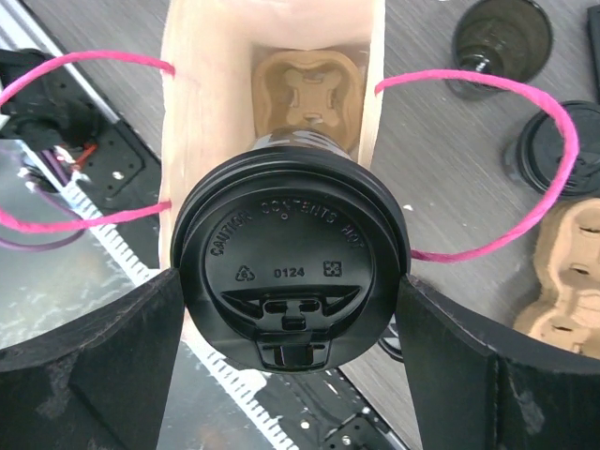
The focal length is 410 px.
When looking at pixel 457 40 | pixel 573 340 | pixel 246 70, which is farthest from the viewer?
pixel 573 340

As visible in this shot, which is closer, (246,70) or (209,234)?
(209,234)

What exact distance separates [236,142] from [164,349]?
0.146m

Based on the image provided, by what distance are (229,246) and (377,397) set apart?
1.427 feet

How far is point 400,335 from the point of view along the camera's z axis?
0.135m

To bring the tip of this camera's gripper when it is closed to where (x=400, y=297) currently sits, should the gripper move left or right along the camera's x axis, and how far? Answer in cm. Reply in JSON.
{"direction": "right", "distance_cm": 3.7}

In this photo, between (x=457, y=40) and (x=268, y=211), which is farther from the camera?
(x=457, y=40)

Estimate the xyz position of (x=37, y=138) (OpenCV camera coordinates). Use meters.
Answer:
(-0.276, -0.091, 0.424)

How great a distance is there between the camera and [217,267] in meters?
0.138

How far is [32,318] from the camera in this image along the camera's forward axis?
554mm

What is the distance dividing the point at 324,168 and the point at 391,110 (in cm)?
38.3

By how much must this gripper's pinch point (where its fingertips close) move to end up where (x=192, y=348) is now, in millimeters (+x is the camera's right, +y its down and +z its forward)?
(-135, 140, 374)

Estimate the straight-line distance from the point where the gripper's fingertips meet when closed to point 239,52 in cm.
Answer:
13.4

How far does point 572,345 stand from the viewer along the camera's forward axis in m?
0.434

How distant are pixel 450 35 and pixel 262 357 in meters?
0.455

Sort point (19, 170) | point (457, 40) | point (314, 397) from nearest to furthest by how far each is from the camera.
1. point (457, 40)
2. point (314, 397)
3. point (19, 170)

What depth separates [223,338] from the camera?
0.487 feet

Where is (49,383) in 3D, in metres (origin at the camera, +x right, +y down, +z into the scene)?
(-0.040, 0.026, 0.064)

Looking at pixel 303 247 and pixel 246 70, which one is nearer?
pixel 303 247

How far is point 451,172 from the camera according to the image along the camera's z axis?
474mm

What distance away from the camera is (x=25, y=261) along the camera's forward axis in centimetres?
55.2

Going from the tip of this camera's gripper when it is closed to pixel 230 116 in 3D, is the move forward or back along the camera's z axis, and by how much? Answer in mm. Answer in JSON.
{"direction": "forward", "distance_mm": 81}

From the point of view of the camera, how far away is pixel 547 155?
0.363 m

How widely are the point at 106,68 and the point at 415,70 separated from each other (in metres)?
0.390

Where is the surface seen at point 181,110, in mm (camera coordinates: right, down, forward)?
(-65, -63, 224)

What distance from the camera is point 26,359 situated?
66 mm

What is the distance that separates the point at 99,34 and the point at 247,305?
1.731 feet
